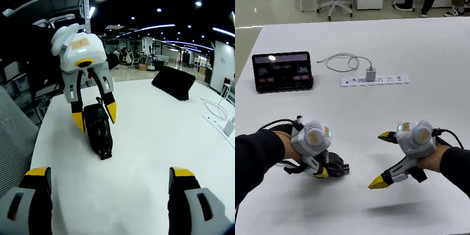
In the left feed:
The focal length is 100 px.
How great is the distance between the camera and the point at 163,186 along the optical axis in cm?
14.4

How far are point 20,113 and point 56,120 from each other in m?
0.13

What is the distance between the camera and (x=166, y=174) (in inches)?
6.44

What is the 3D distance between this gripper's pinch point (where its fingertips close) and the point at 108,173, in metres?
0.06

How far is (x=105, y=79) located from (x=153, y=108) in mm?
218

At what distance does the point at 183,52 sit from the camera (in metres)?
4.32

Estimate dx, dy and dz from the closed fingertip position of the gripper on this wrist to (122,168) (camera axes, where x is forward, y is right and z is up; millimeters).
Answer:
(59, 20, -31)

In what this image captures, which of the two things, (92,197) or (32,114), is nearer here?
(92,197)

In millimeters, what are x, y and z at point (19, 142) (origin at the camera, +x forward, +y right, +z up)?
(184, -269, -68)

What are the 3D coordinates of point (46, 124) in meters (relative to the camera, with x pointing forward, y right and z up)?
(0.292, -0.238, -0.025)

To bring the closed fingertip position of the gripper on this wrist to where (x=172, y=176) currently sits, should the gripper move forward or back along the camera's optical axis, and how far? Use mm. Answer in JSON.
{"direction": "back", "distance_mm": 41}

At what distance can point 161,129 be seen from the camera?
0.870 ft

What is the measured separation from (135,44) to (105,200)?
680.9 centimetres

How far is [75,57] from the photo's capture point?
0.11 metres

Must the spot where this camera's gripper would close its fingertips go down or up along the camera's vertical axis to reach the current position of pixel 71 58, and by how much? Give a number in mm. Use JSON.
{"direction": "up", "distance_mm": 146}

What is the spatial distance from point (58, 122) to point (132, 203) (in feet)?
1.02

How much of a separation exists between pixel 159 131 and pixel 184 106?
8.61 inches

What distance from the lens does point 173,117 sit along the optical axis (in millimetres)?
306

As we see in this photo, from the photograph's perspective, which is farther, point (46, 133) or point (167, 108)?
point (167, 108)

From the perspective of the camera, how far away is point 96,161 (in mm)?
194

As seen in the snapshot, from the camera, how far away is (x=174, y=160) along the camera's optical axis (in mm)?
186

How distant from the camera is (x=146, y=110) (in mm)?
342

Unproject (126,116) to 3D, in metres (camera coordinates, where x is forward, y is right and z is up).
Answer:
(0.315, 0.028, 0.002)

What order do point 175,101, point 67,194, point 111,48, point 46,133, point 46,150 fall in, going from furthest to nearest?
point 111,48
point 175,101
point 46,133
point 46,150
point 67,194

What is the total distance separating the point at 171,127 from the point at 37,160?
0.37 m

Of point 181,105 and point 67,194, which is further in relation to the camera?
point 181,105

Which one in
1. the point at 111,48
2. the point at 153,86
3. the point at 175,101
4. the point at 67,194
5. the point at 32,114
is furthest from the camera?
the point at 111,48
